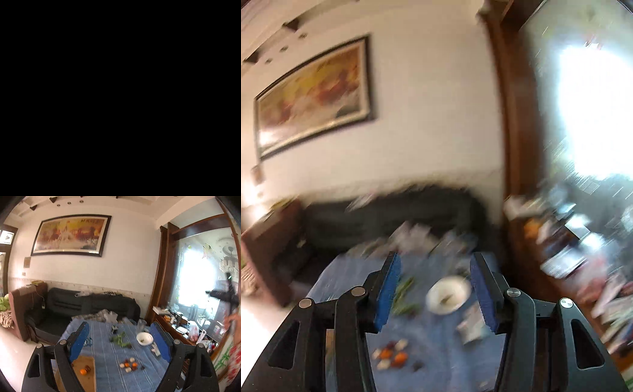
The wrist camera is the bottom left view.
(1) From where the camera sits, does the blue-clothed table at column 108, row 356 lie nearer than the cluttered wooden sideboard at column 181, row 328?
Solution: Yes
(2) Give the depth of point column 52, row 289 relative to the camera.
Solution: 58.3 in
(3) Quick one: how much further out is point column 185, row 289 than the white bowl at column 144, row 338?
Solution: 18.1 in
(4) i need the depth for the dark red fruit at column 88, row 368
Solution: 14.9 in
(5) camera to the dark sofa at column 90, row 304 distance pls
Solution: 61.0 in
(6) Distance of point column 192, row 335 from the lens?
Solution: 25.5 in
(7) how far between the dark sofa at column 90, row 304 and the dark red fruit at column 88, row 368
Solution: 49.1 in
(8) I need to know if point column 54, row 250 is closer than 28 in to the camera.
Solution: No
